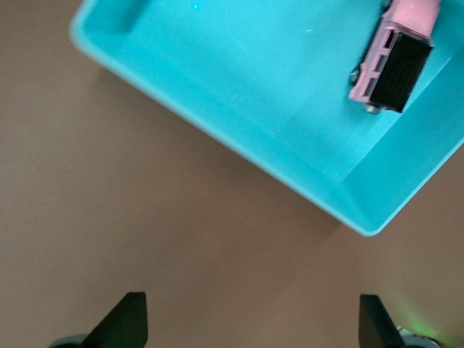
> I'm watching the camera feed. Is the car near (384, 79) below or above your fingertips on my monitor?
Above
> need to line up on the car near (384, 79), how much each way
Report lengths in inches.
Right 4.5 in; up 5.0 in
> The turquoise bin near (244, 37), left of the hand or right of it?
Left
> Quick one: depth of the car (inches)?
14.1 in
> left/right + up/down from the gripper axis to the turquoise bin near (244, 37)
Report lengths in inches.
Left 0.9 in; up 6.6 in
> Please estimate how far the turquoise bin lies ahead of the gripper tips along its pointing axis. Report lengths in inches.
8.6 in
